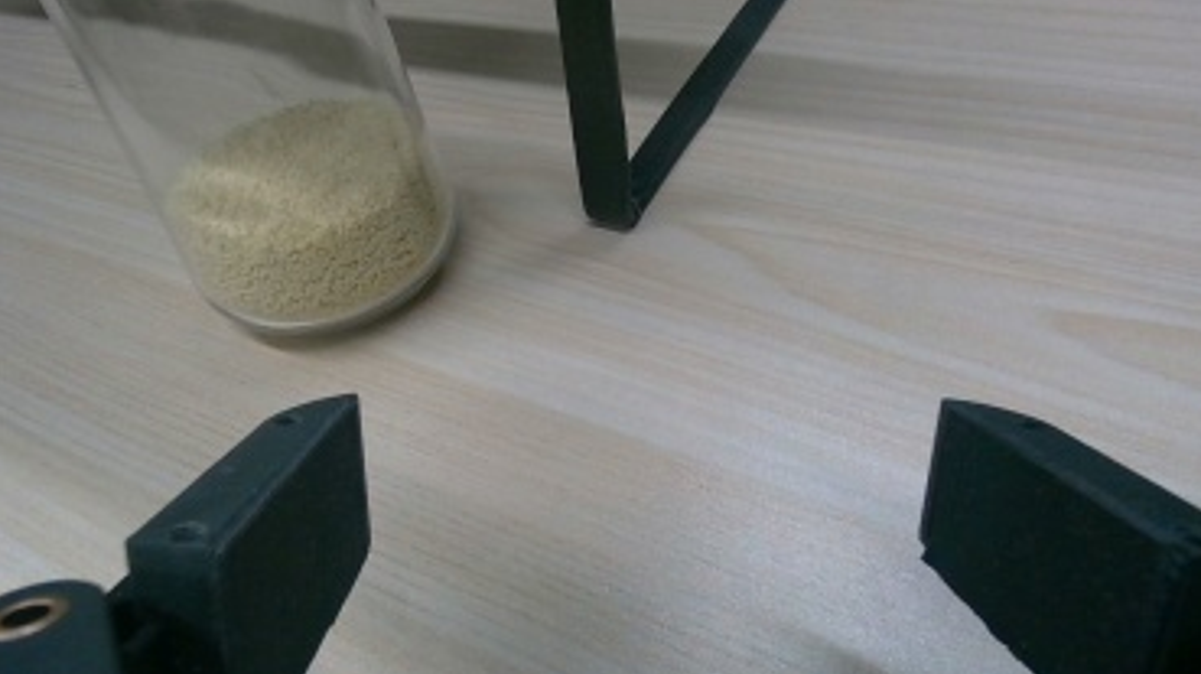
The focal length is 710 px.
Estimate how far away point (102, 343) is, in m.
0.14
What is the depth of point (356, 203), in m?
0.11
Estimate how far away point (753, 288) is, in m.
0.13
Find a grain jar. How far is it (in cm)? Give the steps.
Position in the image: (294, 190)
Opposite edges: (150, 188), (394, 57)
Size in pixels = √((394 - 150)² + (188 - 57)²) = 277 px
Real size ≈ 4.3 cm
Distance from the camera = focal length × real size / size in pixels = 710 × 4.3 / 277 = 11.0 cm
